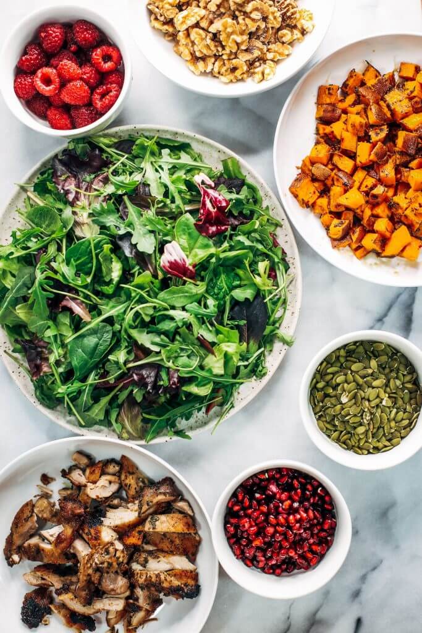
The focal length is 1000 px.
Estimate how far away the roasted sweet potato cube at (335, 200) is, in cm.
80.8
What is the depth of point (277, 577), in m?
0.82
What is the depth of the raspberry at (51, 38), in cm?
79.7
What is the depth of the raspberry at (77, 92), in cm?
79.3
